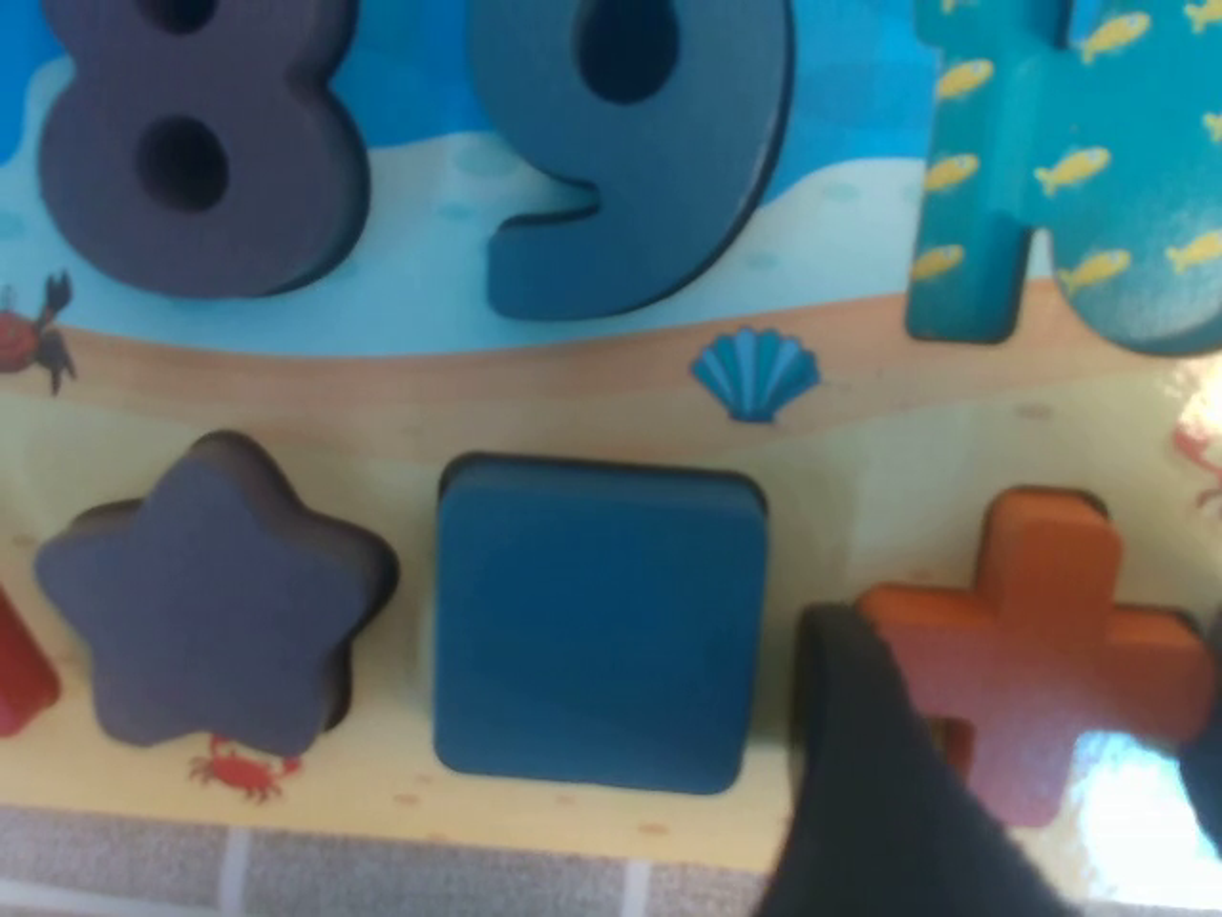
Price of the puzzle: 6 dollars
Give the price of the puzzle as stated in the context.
6 dollars
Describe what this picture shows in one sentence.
A close-up view of a beach-themed children's puzzle board with chunky number and shape pieces, including an 8, a 9, a star, a square and an orange cross, with dark gripper fingers around the cross.
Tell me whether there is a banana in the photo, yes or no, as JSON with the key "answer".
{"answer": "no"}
I'd like to know the width of the blue square seen at column 604, row 619.
0.033 m
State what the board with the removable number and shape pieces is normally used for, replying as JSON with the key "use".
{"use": "helping young children learn numbers and shapes through play"}
